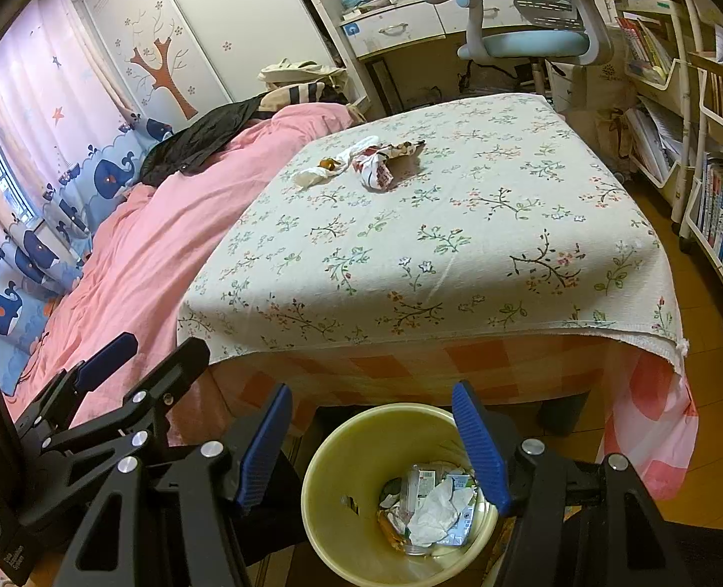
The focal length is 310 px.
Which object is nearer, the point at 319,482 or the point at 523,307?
the point at 523,307

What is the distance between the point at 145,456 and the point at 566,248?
0.241m

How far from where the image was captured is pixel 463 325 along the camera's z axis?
23.2 centimetres

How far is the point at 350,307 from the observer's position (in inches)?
9.79

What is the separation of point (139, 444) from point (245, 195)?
512 mm

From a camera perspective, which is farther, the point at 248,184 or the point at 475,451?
the point at 248,184

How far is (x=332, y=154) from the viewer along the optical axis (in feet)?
1.689

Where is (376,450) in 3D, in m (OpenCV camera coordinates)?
(0.019, 0.216, 0.385)

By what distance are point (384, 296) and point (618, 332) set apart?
0.187 meters

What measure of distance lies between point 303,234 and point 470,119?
0.330m

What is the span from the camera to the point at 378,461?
40.5cm

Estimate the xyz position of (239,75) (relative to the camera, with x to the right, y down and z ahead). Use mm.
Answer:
(-606, -1087, 1155)

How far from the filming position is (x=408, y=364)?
1.043 ft

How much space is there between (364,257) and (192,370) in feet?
0.520

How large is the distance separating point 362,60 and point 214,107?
2.642 ft

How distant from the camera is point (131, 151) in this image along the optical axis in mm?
1174

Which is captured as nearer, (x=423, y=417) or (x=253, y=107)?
(x=423, y=417)

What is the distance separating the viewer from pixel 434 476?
40.8 centimetres

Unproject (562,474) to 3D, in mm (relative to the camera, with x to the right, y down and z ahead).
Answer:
(51, 45, 55)

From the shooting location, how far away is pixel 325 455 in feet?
1.053

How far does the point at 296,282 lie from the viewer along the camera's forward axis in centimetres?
26.2

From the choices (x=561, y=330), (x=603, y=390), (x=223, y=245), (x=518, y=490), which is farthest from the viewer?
(x=223, y=245)

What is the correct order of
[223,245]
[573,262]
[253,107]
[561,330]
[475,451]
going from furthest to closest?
[253,107] > [223,245] > [561,330] > [573,262] > [475,451]
